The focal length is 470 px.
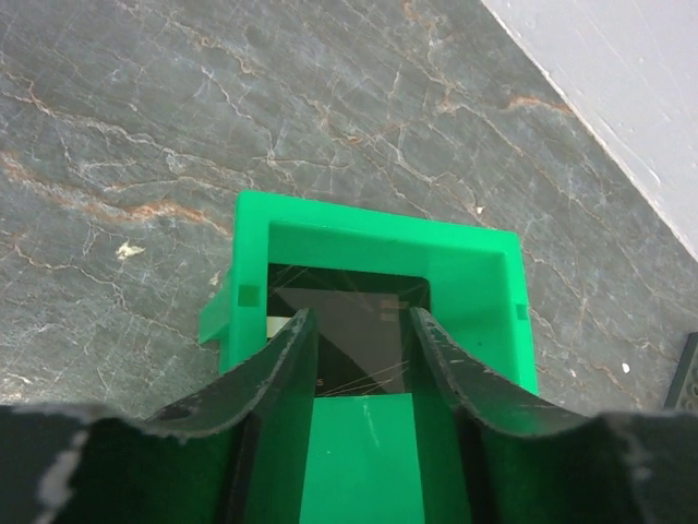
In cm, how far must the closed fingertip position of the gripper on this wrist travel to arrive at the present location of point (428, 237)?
4.8

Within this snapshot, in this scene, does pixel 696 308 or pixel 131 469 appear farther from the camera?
pixel 696 308

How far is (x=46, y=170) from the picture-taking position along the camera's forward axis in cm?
20.2

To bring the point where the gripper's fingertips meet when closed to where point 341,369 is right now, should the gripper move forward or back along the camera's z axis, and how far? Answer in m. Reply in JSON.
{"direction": "forward", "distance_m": 0.071}

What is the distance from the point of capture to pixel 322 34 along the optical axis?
28.5 cm

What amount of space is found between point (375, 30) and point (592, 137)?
7.99 inches

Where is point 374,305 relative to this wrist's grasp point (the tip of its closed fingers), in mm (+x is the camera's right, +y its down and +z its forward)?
(8, 2, 79)

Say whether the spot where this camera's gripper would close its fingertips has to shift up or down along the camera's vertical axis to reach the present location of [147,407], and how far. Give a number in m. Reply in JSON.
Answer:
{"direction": "down", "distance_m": 0.040}

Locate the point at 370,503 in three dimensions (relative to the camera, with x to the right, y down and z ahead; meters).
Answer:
(0.010, 0.113, 0.219)

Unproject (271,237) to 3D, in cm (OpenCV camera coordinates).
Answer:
(-2.7, -0.8, 16.5)

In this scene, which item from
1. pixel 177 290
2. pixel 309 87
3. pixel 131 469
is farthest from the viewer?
pixel 309 87

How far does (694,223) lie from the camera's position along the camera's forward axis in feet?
1.258

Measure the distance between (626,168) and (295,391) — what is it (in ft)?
1.274

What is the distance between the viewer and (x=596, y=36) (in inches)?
13.15

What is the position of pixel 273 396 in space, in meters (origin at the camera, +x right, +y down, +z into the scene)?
(-0.014, 0.024, 0.085)

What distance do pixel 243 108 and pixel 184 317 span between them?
0.113 m

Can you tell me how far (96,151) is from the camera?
21.3 centimetres

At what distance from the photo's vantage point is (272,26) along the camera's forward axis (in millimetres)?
271

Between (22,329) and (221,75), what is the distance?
0.151 meters

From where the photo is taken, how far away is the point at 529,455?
0.044m

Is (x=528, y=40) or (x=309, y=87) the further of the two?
(x=528, y=40)

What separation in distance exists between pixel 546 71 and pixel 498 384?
1.169 feet

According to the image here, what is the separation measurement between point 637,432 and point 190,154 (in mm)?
230

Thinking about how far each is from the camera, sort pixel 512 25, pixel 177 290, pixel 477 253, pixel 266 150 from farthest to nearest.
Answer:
1. pixel 512 25
2. pixel 266 150
3. pixel 177 290
4. pixel 477 253

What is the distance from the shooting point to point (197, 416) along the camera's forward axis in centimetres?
7.4

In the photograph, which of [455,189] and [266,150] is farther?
[455,189]

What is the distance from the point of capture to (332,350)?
219 mm
